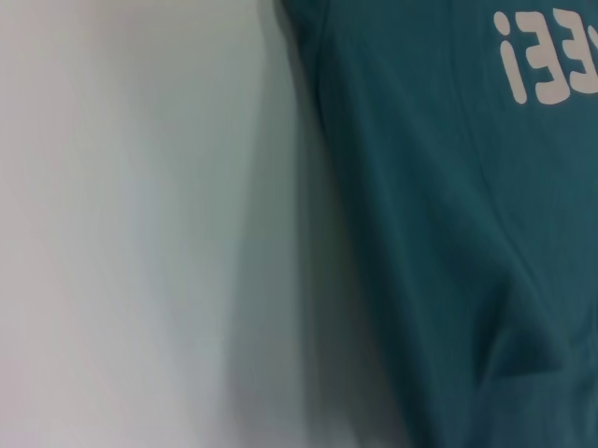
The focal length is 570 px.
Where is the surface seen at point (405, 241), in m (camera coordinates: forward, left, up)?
(0.221, -0.044, -0.005)

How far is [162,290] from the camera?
17.7cm

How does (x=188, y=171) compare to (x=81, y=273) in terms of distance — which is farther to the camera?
(x=188, y=171)

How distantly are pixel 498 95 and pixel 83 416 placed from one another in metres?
0.236

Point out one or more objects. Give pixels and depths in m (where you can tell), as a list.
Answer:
- shirt [448, 243]: 0.231 m
- lettering [547, 56]

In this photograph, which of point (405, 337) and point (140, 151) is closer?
point (140, 151)

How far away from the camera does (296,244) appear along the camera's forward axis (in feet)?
0.684

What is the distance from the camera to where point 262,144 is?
0.208 metres

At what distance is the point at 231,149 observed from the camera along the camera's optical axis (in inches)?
7.89

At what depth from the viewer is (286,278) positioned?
0.667 feet

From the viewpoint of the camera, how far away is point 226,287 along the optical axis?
189mm

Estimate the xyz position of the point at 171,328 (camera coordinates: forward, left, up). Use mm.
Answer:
(176, 37, -31)

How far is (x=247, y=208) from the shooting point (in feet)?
0.654

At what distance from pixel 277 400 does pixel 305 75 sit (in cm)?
12.5

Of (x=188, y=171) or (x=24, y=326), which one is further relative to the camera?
(x=188, y=171)

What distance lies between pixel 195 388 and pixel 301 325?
0.146 feet

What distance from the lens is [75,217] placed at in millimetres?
167

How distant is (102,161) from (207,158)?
0.035 metres
